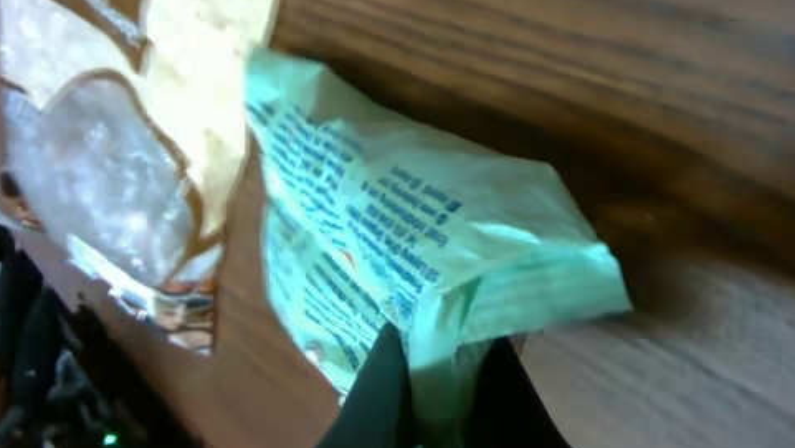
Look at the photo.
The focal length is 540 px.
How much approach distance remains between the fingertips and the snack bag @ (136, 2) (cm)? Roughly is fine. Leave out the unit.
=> 11
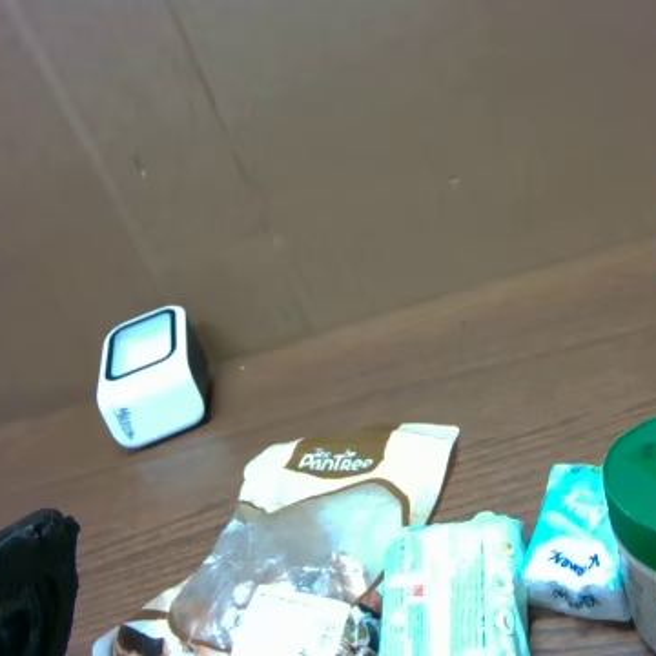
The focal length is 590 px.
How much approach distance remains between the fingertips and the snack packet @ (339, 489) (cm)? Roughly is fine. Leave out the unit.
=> 22
